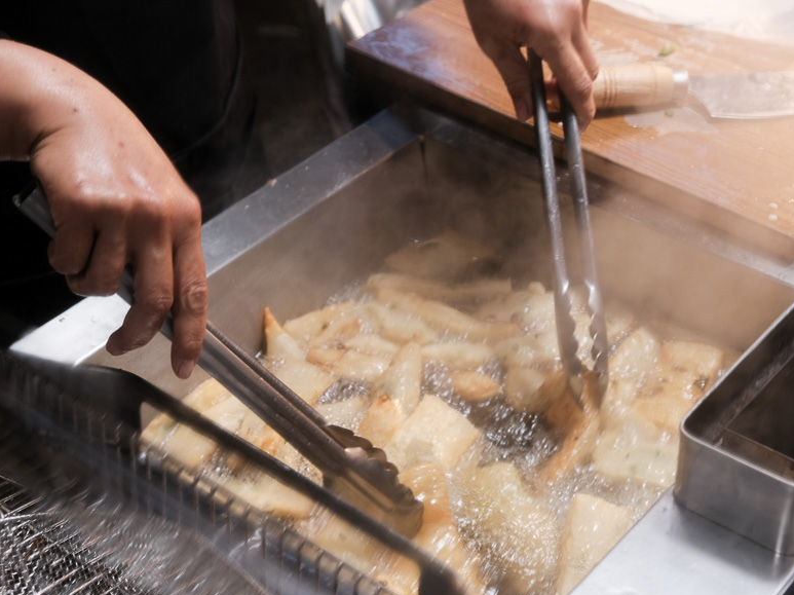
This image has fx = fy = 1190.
**The chef's knife at pixel (731, 90) is how far from the camera? Roughly is fine. Don't use digits.**
eight hundred ninety-six millimetres

**What would the metal tongs at pixel (289, 414) measure tip to tip? Roughly is fine. Don't use digits.**
two hundred ninety millimetres

**Camera distance of the metal tongs at pixel (289, 414)? Roughly is fine. Don't use digits.**
six hundred sixty-three millimetres

